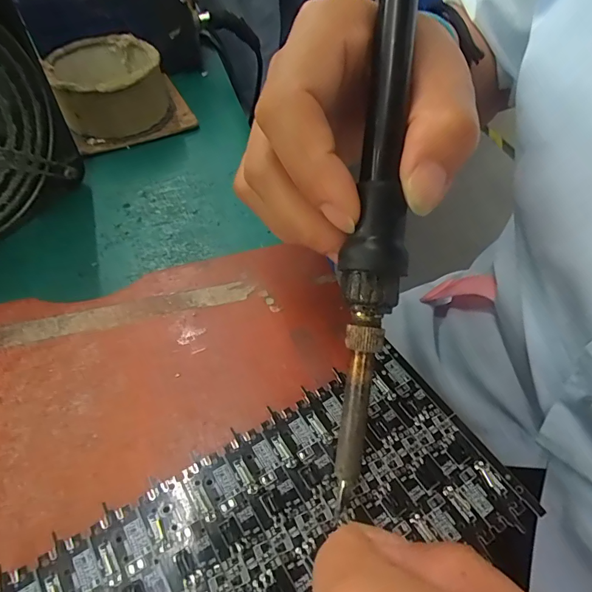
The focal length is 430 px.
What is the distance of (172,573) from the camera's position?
0.133 meters

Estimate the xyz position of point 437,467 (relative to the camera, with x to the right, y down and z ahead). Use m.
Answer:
(0.051, 0.062, 0.156)

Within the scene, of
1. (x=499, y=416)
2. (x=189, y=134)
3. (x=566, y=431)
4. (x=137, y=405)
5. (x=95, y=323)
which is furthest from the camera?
(x=189, y=134)

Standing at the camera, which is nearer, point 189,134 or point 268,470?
point 268,470

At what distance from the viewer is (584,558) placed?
22.9 centimetres

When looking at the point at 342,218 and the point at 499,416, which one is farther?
the point at 499,416

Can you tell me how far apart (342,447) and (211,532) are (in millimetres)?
50

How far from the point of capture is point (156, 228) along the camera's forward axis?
0.290 metres

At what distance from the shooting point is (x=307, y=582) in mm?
133

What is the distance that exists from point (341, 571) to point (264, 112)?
12.1 centimetres

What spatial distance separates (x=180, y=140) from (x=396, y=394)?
0.281m

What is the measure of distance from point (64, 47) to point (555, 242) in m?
0.380

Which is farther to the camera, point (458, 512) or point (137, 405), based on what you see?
point (137, 405)

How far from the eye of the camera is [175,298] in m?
0.205

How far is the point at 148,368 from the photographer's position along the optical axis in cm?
18.2

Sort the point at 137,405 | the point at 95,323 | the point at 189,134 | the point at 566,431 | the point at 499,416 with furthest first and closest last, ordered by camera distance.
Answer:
1. the point at 189,134
2. the point at 499,416
3. the point at 566,431
4. the point at 95,323
5. the point at 137,405

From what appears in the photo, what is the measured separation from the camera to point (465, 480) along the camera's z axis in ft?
0.503

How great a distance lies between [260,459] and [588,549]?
0.195 meters

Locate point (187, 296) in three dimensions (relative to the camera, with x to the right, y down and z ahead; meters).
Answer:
(-0.052, 0.000, 0.205)

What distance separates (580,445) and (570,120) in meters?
0.156

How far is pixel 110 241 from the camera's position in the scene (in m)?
0.282

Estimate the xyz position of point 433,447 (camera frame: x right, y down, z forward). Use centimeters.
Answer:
(5.1, 5.6, 16.0)

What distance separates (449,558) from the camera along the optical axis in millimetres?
110
